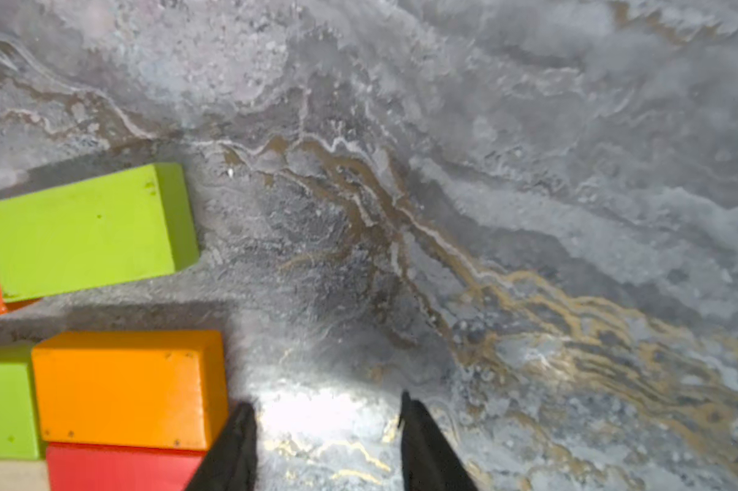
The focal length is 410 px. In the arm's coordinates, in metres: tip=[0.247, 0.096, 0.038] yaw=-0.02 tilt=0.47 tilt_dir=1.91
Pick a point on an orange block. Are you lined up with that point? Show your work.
Orange block: pixel (135, 390)
Spot straight below the gripper: (351, 369)
Gap right in the picture ≈ -0.062 m
Gap up in the picture ≈ -0.005 m
Picture right, in the arm's axes = (cos(yaw), sin(yaw)) = (cos(-0.02), sin(-0.02)) = (1.000, -0.020)
Picture up, in the arm's axes = (-sin(yaw), cos(yaw)) = (0.020, 1.000)
Move = gap right × picture right + gap up × picture up = -0.062 × (1.000, -0.020) + (-0.005) × (0.020, 1.000) = (-0.062, -0.004) m
Target = tip + move = (0.247, 0.096) + (-0.062, -0.004) = (0.185, 0.092) m
Distance to move = √((-0.062)² + (-0.004)²) = 0.062 m
Lined up (within 0.02 m)? 0.062 ≥ 0.02, so no
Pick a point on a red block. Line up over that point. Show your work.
Red block: pixel (114, 487)
Spot straight below the gripper: (351, 369)
Gap right in the picture ≈ -0.070 m
Gap up in the picture ≈ -0.034 m
Picture right, in the arm's axes = (cos(yaw), sin(yaw)) = (cos(-0.02), sin(-0.02)) = (1.000, -0.020)
Picture up, in the arm's axes = (-sin(yaw), cos(yaw)) = (0.020, 1.000)
Move = gap right × picture right + gap up × picture up = -0.070 × (1.000, -0.020) + (-0.034) × (0.020, 1.000) = (-0.071, -0.033) m
Target = tip + move = (0.247, 0.096) + (-0.071, -0.033) = (0.176, 0.063) m
Distance to move = √((-0.071)² + (-0.033)²) = 0.078 m
Lined up before moving (within 0.02 m)? 0.078 ≥ 0.02, so no
